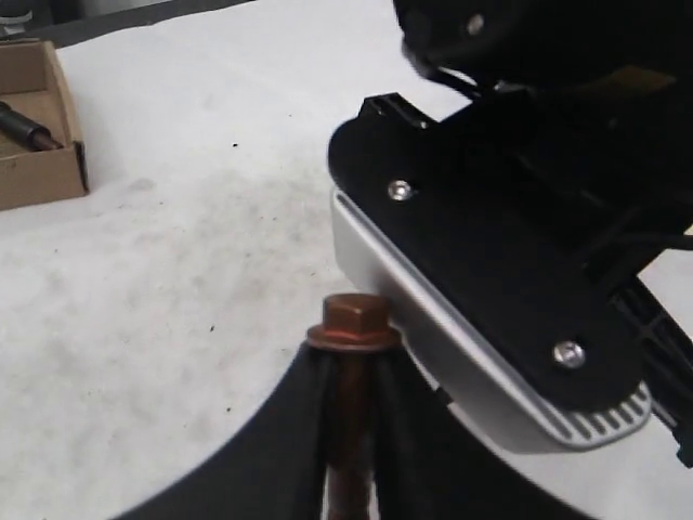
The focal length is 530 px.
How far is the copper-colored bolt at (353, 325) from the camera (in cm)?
11.5
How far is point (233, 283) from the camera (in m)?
0.31
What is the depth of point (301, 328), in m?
0.29
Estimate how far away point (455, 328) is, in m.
0.10
